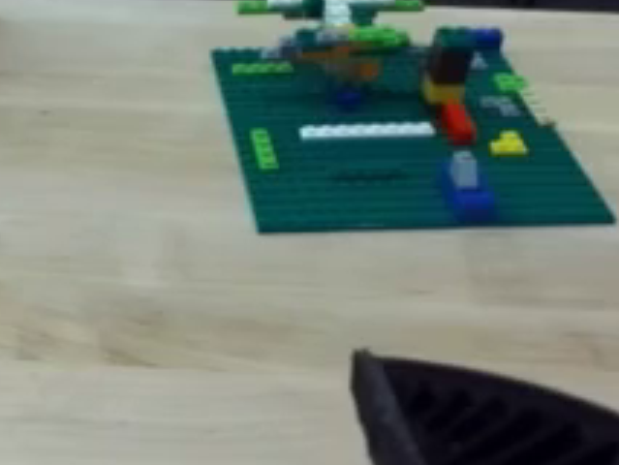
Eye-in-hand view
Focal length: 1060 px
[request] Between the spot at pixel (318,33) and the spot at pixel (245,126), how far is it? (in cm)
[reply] Approximately 5.6 cm.
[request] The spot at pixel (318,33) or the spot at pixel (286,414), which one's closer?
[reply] The spot at pixel (286,414).
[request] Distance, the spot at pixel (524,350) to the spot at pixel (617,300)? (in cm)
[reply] Approximately 5.6 cm.
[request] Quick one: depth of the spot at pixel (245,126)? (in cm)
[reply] Approximately 53.4 cm.
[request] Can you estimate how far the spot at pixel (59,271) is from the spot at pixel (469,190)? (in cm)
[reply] Approximately 18.6 cm.
